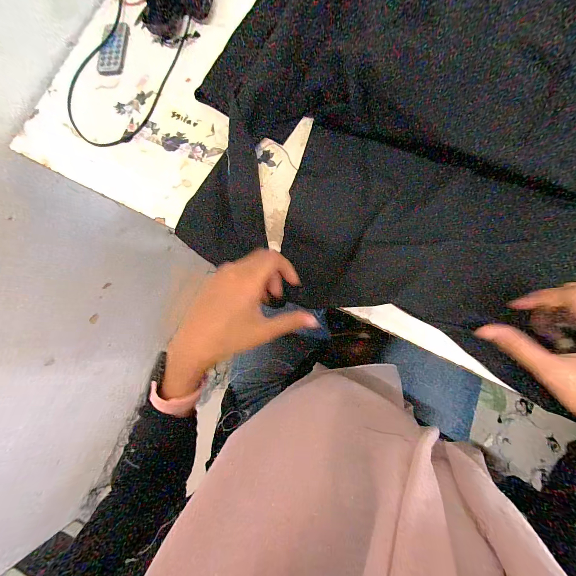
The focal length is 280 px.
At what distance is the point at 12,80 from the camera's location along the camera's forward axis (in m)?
0.390

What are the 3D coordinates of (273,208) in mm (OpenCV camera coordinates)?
(-19, -103, 360)

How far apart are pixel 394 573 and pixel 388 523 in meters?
0.022

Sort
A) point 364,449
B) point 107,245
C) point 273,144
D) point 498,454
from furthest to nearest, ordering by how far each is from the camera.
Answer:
point 498,454, point 107,245, point 273,144, point 364,449

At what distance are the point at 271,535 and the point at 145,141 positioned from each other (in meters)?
0.464

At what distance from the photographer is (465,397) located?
0.431 meters

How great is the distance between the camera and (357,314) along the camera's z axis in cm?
32.5

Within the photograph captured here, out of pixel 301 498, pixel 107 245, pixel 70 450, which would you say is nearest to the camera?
pixel 301 498

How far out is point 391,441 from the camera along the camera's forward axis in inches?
8.95

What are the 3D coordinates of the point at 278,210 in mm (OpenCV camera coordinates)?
(-12, -100, 360)

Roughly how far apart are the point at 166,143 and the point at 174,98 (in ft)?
0.229

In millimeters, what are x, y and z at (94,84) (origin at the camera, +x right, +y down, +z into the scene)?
(-292, -307, 418)

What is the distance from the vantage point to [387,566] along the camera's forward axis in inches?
5.52

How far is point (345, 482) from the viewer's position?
7.02 inches

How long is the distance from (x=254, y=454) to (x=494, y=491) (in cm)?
21.1

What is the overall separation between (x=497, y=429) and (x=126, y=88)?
1307mm

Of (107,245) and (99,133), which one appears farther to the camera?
(107,245)

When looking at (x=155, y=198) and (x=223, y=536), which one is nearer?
(x=223, y=536)

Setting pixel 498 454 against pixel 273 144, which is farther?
pixel 498 454

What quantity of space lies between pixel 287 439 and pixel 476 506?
0.165 meters

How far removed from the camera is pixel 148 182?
389 mm

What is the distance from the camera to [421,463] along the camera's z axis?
21.2cm

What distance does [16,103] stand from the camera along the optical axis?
1.313ft
